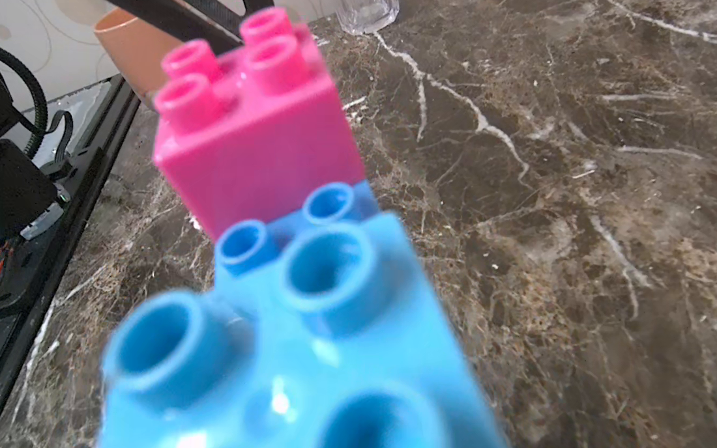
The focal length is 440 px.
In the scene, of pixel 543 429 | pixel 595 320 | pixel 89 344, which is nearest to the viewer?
pixel 543 429

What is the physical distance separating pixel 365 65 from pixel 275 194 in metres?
0.379

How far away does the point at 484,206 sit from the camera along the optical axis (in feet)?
0.846

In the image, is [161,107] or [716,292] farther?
[716,292]

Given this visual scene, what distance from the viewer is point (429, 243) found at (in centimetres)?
25.2

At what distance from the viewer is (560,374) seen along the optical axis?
0.590 ft

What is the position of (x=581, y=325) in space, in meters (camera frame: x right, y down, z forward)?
(0.101, 0.043, 0.191)

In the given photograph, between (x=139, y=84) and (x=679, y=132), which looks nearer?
(x=679, y=132)

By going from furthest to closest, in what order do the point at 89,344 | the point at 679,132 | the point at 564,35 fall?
1. the point at 564,35
2. the point at 89,344
3. the point at 679,132

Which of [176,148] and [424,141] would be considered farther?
[424,141]

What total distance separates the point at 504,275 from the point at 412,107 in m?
0.177

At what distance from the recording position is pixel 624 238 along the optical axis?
214 millimetres

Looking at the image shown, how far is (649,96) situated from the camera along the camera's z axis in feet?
0.910

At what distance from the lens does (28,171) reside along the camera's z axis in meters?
0.367

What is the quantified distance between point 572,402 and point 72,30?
69.6cm

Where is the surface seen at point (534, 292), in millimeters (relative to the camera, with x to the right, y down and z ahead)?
(87, 31, 210)

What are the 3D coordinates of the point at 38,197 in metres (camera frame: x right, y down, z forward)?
(-0.261, -0.019, 0.371)

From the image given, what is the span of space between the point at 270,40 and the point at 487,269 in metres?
0.180

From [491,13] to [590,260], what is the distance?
0.968 ft

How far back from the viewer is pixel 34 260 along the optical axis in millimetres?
349

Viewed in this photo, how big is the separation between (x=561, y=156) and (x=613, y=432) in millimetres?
158

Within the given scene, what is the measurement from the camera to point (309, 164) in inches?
3.02

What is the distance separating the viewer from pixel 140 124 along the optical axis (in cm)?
49.9
